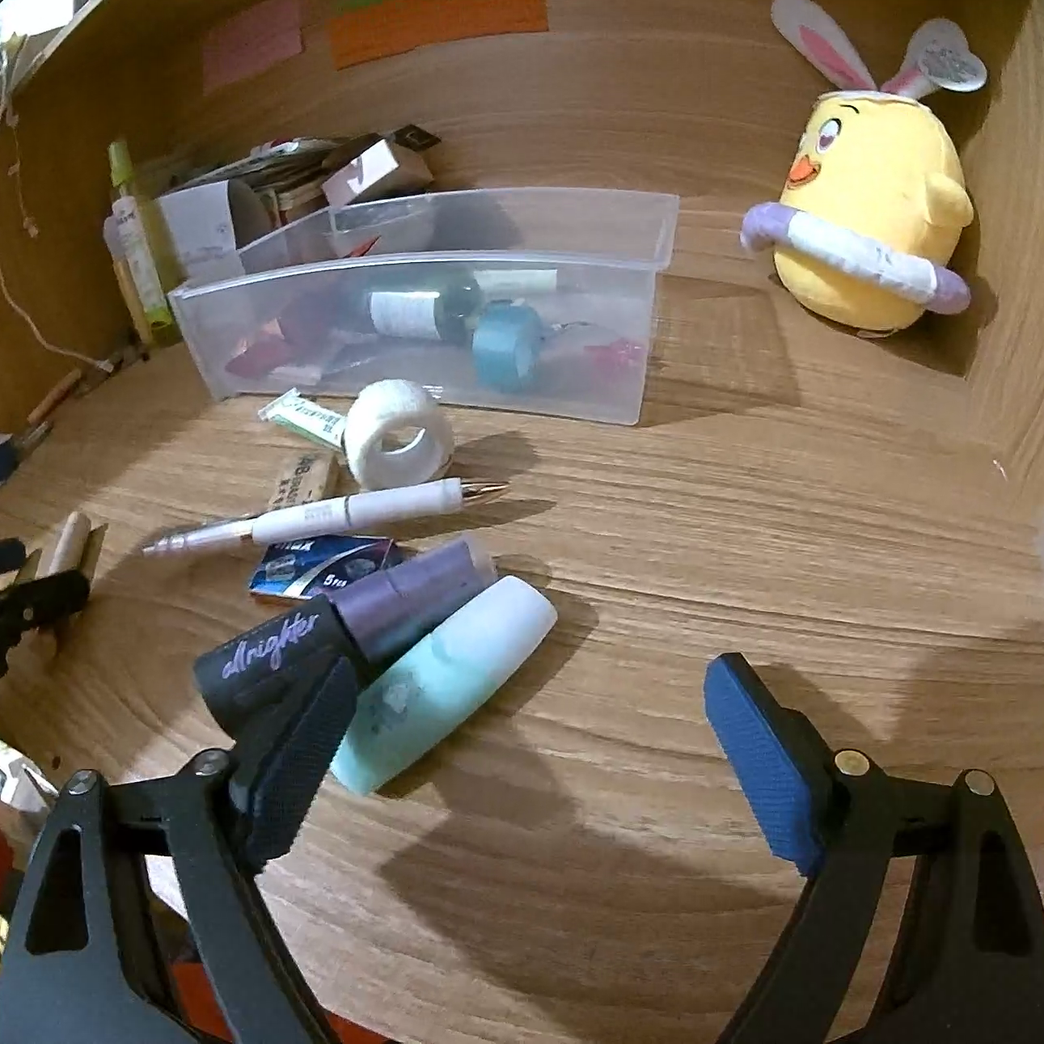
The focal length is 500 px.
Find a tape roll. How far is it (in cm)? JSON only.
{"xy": [386, 407], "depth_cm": 16.0}
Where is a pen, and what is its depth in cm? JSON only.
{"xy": [356, 513], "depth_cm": 15.7}
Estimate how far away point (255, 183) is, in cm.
28.8
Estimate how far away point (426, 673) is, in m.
0.12
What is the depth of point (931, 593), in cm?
13.3
